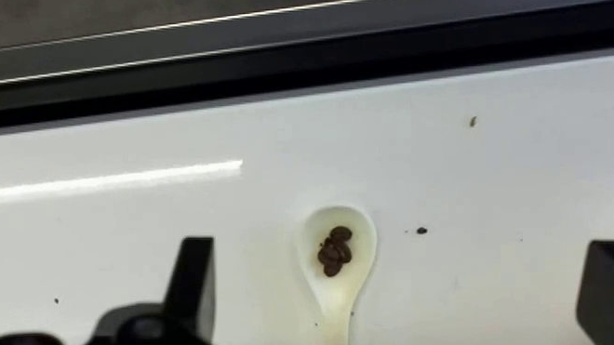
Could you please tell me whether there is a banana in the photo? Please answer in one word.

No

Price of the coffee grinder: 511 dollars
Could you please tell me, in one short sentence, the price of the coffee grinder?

The coffee grinder costs 511 dollars.

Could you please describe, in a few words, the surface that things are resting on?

A shiny white surface

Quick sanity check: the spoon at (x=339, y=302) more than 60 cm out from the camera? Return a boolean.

False

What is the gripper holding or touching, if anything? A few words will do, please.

Nothing that can be seen

